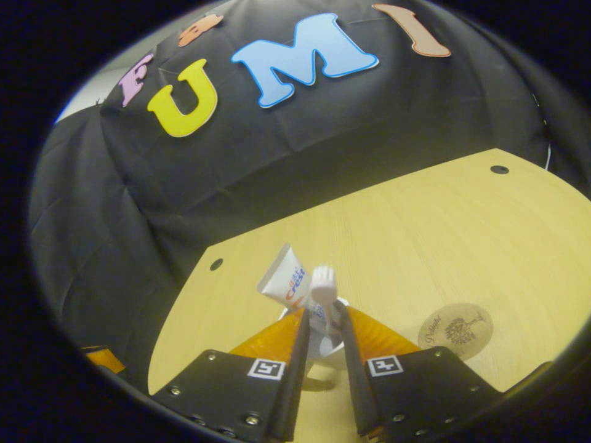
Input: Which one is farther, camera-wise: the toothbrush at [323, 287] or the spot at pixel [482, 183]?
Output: spot at pixel [482, 183]
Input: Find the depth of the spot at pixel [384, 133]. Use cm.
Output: 46.9
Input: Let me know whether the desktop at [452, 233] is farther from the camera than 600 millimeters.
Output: nope
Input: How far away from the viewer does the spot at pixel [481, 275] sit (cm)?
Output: 16.5
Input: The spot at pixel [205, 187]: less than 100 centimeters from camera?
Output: yep
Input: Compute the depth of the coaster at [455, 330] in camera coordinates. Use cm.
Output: 13.1
